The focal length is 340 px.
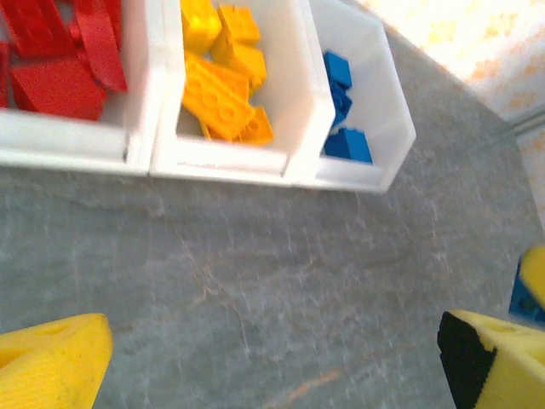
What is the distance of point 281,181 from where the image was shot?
274 millimetres

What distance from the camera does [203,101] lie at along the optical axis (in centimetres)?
25.1

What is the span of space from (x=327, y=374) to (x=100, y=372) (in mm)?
228

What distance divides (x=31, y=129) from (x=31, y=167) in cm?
4.3

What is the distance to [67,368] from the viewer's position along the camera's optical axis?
78 millimetres

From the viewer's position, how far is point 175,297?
23.1 centimetres

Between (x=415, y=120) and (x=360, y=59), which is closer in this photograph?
(x=360, y=59)

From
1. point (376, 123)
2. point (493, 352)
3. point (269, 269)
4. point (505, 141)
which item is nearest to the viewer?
point (493, 352)

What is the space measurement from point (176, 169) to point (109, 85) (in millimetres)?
71

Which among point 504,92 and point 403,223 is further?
point 504,92

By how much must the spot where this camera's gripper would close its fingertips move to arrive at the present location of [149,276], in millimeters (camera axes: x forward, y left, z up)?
(132, 82, -13)

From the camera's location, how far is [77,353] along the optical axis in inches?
3.20

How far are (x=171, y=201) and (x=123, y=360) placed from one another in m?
0.110

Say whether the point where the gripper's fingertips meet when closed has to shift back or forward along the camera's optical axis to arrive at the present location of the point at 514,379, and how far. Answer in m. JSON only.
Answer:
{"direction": "back", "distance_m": 0.029}

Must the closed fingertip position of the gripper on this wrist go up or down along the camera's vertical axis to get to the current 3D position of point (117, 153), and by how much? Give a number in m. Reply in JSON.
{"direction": "up", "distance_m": 0.066}

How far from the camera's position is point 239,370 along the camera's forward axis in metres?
0.238

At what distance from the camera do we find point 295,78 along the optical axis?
0.272 m

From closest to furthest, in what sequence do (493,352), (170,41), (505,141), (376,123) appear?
1. (493,352)
2. (170,41)
3. (376,123)
4. (505,141)

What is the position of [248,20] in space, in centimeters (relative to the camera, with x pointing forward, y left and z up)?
(29.8, 1.8, 16.5)

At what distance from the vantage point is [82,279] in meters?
0.204

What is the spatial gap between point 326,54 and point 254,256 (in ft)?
0.798

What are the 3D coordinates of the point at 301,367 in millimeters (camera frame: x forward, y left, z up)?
(265, -27, -129)

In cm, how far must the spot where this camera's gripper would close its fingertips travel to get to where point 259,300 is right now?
17.5

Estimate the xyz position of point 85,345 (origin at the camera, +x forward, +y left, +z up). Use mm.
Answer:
(84, 46, -36)

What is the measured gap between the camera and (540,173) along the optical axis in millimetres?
714

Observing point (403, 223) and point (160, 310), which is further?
point (403, 223)

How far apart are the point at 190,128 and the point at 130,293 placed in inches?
5.47
